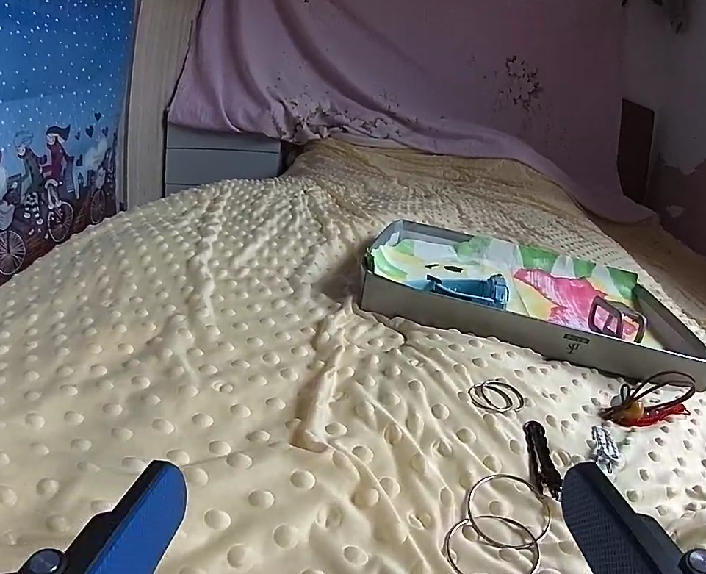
| lens-to-spot at [512, 320] distance | 34.4 centimeters |
| lens-to-spot at [540, 62] distance | 158.8 centimeters |
| lens-to-spot at [207, 547] distance | 15.2 centimeters |
| lens-to-spot at [289, 202] distance | 65.4 centimeters |
